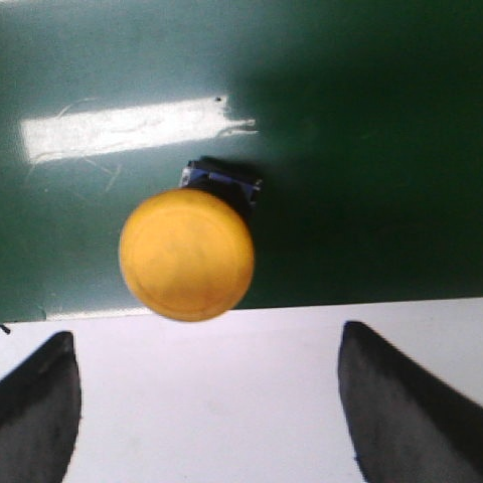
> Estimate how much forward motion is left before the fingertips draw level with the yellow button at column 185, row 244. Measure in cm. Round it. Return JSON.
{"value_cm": 3}
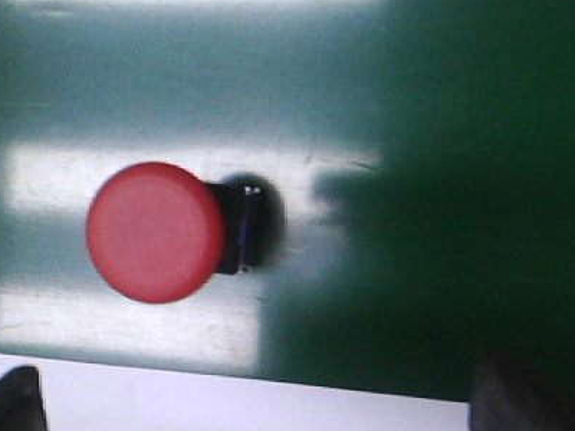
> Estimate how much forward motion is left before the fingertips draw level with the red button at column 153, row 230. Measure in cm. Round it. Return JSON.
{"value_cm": 6}
